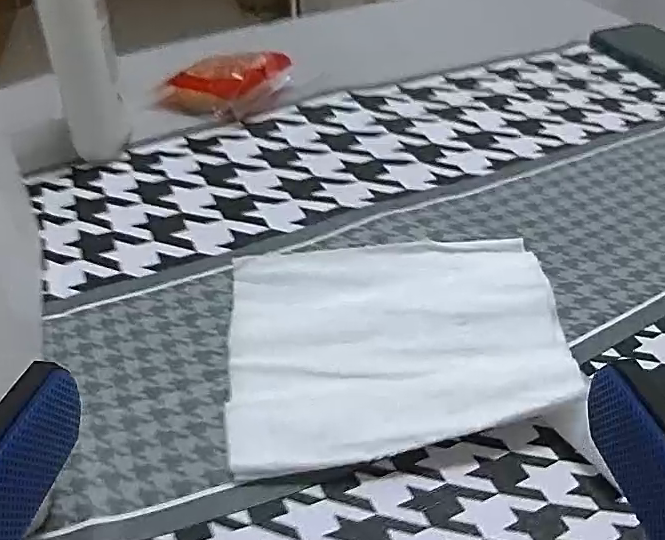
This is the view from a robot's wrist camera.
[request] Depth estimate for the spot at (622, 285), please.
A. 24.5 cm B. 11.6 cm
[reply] A
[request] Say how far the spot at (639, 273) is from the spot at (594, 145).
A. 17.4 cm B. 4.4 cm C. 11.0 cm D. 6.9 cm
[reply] C
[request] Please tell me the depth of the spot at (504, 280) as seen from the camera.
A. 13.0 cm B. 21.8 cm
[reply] B
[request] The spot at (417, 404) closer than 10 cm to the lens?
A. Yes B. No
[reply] B
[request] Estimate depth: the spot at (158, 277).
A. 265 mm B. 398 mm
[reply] A
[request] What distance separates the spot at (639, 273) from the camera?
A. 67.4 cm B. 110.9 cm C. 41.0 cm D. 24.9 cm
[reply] D
